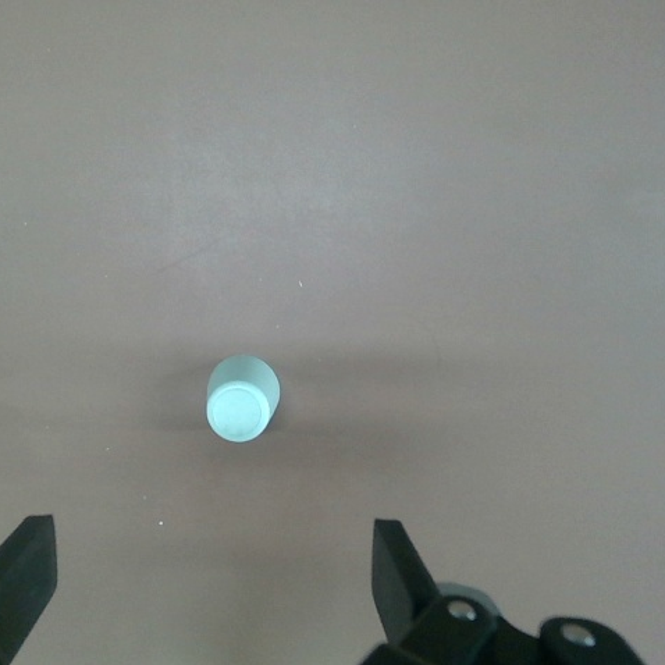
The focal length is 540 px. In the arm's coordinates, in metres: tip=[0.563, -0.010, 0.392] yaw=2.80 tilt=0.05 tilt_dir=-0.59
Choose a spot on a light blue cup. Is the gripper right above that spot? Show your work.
Light blue cup: pixel (244, 386)
Where the gripper would land: (260, 354)
Error right in the image ≈ -0.012 m
Error up in the image ≈ -0.017 m
Image right, in the arm's axes = (cos(yaw), sin(yaw)) = (cos(2.80), sin(2.80)) = (-0.942, 0.335)
Image up, in the arm's axes = (-sin(yaw), cos(yaw)) = (-0.335, -0.942)
Move = error right × image right + error up × image up = -0.012 × (-0.942, 0.335) + (-0.017) × (-0.335, -0.942) = (0.017, 0.012) m
New position = tip + move = (0.563, -0.010) + (0.017, 0.012) = (0.580, 0.002) m
Length of the move = √(0.017² + 0.012²) = 0.021 m
Lined up (within 0.02 m)? 0.021 ≥ 0.02, so no
